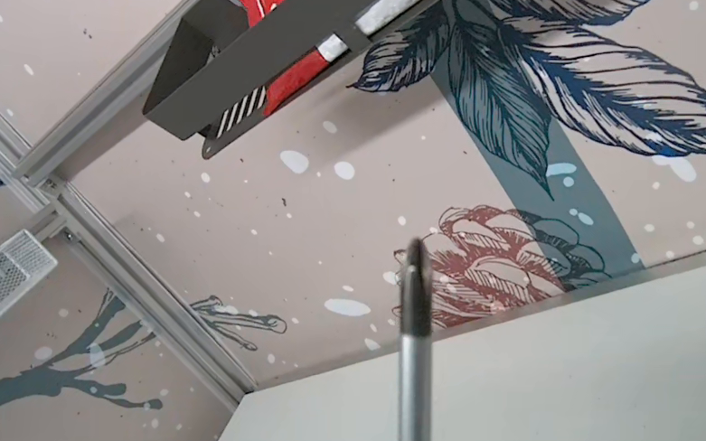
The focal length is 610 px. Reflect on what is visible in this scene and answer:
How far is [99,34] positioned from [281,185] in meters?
0.253

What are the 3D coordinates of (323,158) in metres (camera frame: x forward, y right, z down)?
(0.676, -0.030, -0.066)

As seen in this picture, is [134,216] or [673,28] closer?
[673,28]

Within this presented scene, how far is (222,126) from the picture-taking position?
1.613ft

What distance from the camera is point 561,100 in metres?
0.522

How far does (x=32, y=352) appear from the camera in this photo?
81.9cm

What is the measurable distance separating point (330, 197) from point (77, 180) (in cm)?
38.3

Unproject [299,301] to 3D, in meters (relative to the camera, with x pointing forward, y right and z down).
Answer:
(0.828, -0.066, 0.096)

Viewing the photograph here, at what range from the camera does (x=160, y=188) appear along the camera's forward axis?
2.654 ft

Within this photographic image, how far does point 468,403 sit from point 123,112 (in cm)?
50.6

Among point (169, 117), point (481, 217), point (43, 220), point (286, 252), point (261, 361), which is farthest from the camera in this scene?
point (261, 361)

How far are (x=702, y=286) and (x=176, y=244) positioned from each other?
0.650 metres

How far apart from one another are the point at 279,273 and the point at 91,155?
11.11 inches

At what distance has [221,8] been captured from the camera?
21.24 inches

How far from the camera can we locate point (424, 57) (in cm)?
55.5

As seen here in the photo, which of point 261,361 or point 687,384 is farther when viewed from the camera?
point 261,361

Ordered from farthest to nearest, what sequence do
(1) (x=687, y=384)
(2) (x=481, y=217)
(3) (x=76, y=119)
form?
(3) (x=76, y=119) → (2) (x=481, y=217) → (1) (x=687, y=384)

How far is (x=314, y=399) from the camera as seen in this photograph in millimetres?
780

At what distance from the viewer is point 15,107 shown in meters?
0.806

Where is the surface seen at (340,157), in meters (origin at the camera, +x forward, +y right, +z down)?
(0.664, -0.011, -0.066)

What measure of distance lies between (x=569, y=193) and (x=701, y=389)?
0.206 m

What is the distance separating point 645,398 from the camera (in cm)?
44.8

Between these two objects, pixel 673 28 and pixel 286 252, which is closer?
pixel 673 28
